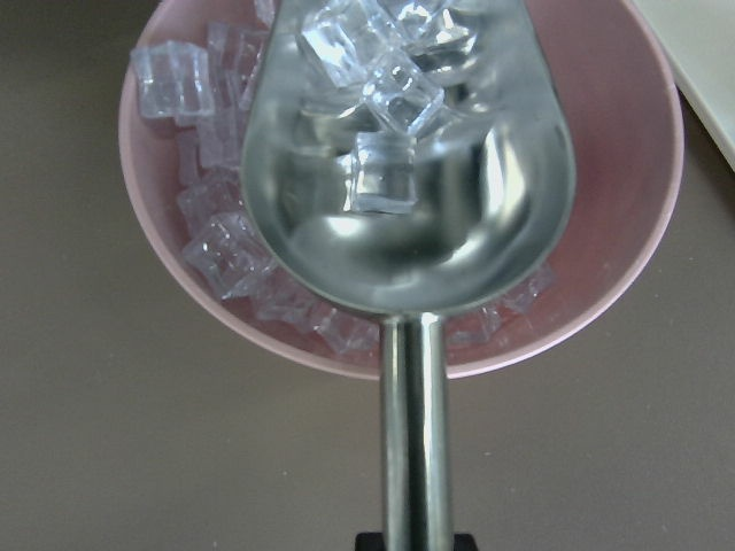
What's the straight distance from the surface at <433, 521> over to the surface at <489, 172>? Roughly is fine.
=> About 4 inches.
Please tell me the depth of the surface at <182, 521> as seen from the camera. Roughly is fine.
=> About 9 inches.
Give the range difference of the surface at <145, 102> relative to the surface at <433, 521>. Roughly is fine.
=> About 4 inches.
If you measured straight from the surface at <145, 102> to the surface at <214, 428> with a ruler, what would you get? Roughly is fine.
=> About 6 inches.
Would you say the surface at <130, 295> sits under 8 inches away from the camera? (Y/N)
=> N.
What's the front-to-back distance from the surface at <386, 462> to the surface at <214, 428>, relative to the camera? Roughly is fine.
=> About 5 inches.
camera to the surface at <489, 172> distance pls
Roughly is fine.
=> About 6 inches.
